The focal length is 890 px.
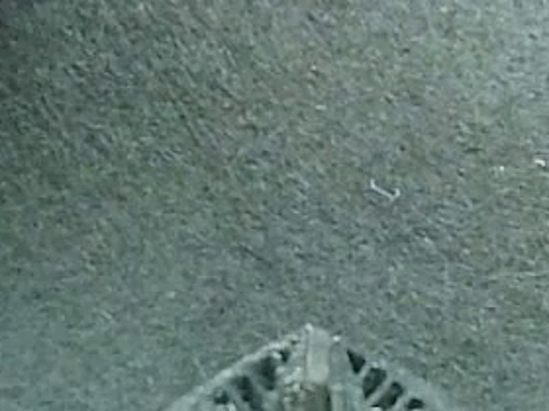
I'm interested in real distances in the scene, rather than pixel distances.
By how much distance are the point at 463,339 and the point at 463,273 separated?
0.01 metres

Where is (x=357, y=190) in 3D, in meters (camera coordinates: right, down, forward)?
(0.014, -0.002, 0.150)

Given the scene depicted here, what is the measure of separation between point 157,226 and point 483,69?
2.42 inches

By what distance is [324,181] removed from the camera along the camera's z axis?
0.15 metres

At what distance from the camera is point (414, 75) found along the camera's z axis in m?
0.15

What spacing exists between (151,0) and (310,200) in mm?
45

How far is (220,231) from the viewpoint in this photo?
15.3 centimetres

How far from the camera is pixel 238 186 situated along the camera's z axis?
152 millimetres

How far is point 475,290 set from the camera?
14.5 cm

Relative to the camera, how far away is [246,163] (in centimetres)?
15.3

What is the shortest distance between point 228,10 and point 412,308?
6.0 cm

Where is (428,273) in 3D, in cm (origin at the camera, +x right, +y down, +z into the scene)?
(2.6, 1.1, 14.7)

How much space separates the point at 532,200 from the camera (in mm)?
148

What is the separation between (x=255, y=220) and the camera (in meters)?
0.15

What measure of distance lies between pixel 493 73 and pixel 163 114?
0.06 meters

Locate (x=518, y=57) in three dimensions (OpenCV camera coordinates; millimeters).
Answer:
(41, -25, 148)

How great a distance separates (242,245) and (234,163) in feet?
0.05

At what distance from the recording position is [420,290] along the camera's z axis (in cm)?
14.6
